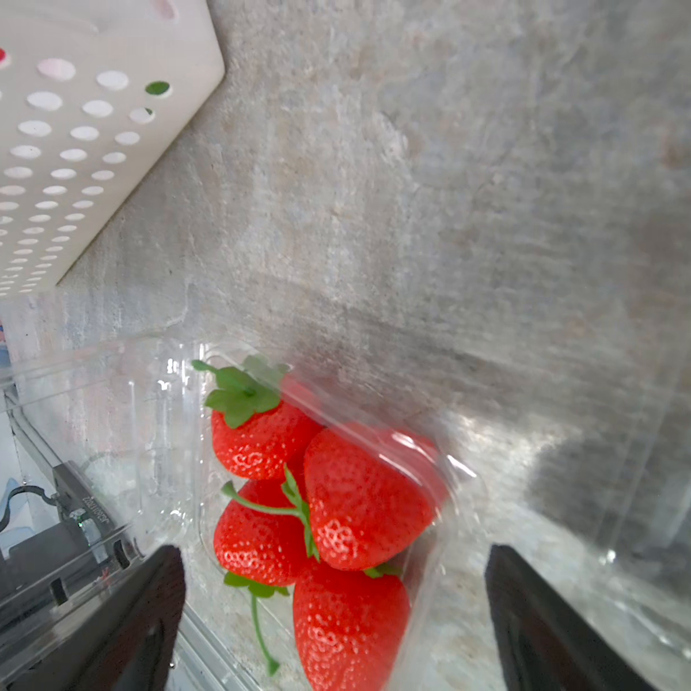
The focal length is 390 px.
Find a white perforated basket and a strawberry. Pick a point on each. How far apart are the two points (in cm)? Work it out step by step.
White perforated basket: pixel (57, 90), depth: about 12.0 cm
Strawberry: pixel (352, 610), depth: about 12.0 cm
Offset in the image plane: about 17.6 cm
Depth offset = 12.0 - 12.0 = 0.0 cm
Distance = sqrt(offset in the image plane^2 + depth offset^2) = sqrt(17.6^2 + 0.0^2) = 17.6 cm
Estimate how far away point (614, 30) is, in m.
0.078
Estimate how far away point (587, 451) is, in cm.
9.7
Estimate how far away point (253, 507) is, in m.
0.142
